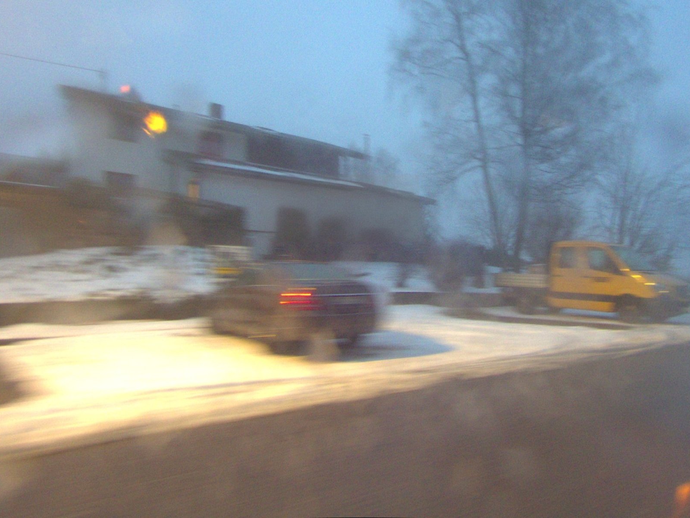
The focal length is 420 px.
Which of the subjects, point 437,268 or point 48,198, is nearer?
point 48,198

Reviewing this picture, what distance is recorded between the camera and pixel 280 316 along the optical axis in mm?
6068

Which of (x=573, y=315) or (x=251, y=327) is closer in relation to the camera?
(x=251, y=327)

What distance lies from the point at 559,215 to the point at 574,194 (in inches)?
37.0

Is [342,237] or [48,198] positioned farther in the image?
[342,237]

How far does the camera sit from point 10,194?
12.2 meters

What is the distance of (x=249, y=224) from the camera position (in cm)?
2156

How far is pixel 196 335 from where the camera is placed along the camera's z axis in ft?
28.0

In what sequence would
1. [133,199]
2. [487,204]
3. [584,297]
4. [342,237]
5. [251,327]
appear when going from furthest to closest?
[487,204] → [342,237] → [133,199] → [584,297] → [251,327]

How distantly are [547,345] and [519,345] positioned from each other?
527 millimetres

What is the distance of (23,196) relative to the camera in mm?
12324

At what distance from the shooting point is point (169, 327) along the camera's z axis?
9.42 metres

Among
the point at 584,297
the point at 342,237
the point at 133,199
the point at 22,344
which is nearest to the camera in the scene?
the point at 22,344

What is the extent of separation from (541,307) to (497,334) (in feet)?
24.8

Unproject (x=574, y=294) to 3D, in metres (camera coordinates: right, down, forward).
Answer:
(6.85, 1.01, 12.34)

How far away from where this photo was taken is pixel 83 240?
13.1 metres

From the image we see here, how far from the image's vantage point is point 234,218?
59.4 ft

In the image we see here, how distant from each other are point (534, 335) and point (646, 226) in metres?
15.0

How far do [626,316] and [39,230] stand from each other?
16.4 metres

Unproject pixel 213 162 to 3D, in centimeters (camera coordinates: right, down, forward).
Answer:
(-611, -431, 2025)

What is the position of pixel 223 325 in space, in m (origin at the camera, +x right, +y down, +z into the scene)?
(-2.73, 1.45, 9.75)

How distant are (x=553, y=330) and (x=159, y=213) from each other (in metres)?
12.6

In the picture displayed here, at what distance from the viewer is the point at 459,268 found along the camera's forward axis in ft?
47.2
